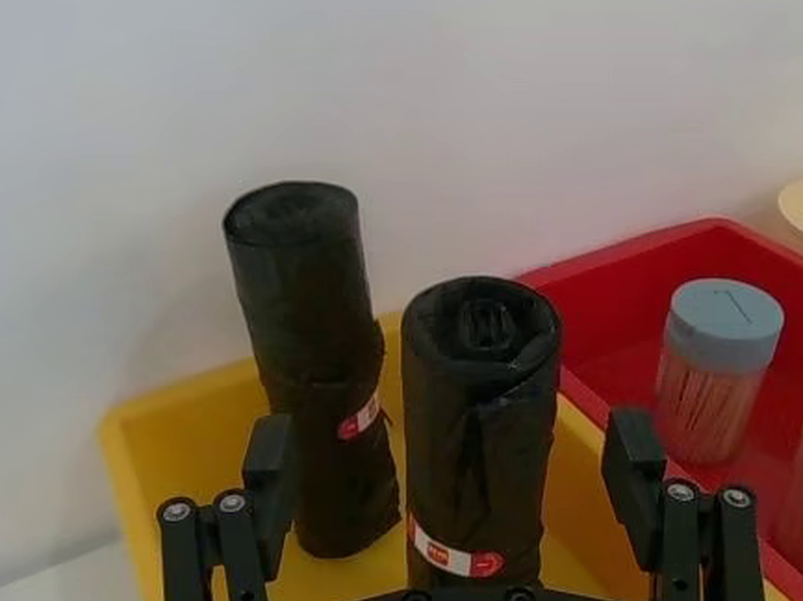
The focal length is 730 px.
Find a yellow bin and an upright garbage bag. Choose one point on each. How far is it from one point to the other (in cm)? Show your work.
Yellow bin: at (136, 442), depth ≈ 31.6 cm
Upright garbage bag: at (477, 375), depth ≈ 17.6 cm
Gap in the image plane ≈ 14.3 cm
Depth gap = 31.6 - 17.6 = 14.0 cm
Distance = √(gap in the image plane² + depth gap²) = √(14.3² + 14.0²) = 20.0 cm
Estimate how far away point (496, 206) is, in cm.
36.1
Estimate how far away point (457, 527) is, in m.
0.209
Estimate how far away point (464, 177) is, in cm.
34.2
